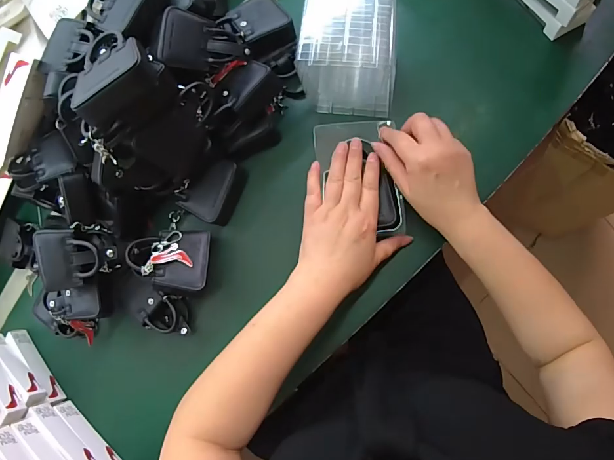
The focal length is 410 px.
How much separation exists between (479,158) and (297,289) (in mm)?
275

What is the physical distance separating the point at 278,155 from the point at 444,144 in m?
0.205

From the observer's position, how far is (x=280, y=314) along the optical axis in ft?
1.204

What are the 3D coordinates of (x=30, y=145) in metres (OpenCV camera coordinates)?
(-0.380, -0.132, 0.460)

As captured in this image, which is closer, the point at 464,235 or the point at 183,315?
the point at 464,235

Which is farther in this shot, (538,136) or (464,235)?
(538,136)

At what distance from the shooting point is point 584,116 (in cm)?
64.4

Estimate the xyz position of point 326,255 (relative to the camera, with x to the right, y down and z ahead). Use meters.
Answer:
(0.019, 0.025, 0.392)

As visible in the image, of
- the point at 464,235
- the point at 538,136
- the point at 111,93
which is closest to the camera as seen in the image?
the point at 111,93

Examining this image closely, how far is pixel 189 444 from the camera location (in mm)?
310

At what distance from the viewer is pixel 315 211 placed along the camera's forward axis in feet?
1.363

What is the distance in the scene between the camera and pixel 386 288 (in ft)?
1.502

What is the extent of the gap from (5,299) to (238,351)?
491 millimetres

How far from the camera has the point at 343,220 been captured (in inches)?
15.97

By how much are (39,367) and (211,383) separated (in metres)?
0.359

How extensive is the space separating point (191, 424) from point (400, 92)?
0.439m

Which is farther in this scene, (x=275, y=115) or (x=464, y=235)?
(x=275, y=115)

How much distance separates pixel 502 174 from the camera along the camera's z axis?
1.479 feet

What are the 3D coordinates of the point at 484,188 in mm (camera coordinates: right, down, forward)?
(215, -55, 458)

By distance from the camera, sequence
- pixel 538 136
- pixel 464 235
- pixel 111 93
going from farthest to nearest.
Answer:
pixel 538 136 → pixel 464 235 → pixel 111 93

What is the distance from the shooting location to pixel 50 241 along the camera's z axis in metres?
0.395

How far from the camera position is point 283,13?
44.3 centimetres

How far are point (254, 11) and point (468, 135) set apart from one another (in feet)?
0.984
